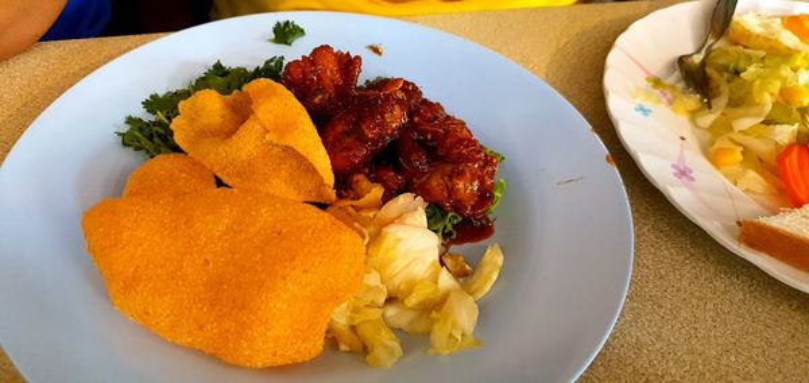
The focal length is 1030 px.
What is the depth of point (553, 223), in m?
0.46
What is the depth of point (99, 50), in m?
0.55
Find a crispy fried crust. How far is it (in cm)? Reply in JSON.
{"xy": [256, 142], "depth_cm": 44.6}
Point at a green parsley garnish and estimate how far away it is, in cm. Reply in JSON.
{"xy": [169, 104], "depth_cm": 49.7}
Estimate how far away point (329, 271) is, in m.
0.39
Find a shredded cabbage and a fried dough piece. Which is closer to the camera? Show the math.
Shredded cabbage: pixel (406, 283), depth: about 42.8 cm
Fried dough piece: pixel (225, 270), depth: about 38.5 cm
Depths: 38.5 < 42.8
Closer to the camera: fried dough piece
